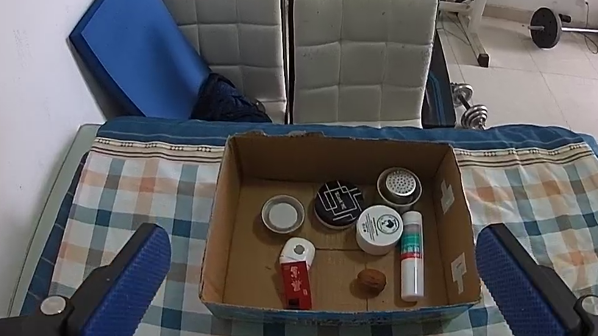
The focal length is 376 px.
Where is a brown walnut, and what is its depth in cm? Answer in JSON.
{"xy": [372, 280], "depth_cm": 46.1}
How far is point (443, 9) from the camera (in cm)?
225.5
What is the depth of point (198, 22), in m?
1.004
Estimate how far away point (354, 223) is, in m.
0.550
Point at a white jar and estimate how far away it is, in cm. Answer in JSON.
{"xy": [380, 230], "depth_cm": 50.2}
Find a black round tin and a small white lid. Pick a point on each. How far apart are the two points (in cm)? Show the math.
Black round tin: pixel (338, 203), depth ≈ 54.2 cm
Small white lid: pixel (284, 213), depth ≈ 52.8 cm
Gap across the image ≈ 8.0 cm
Depth gap = 54.2 - 52.8 = 1.4 cm
Straight-line distance = √(gap across the image² + depth gap²) = √(8.0² + 1.4²) = 8.1 cm
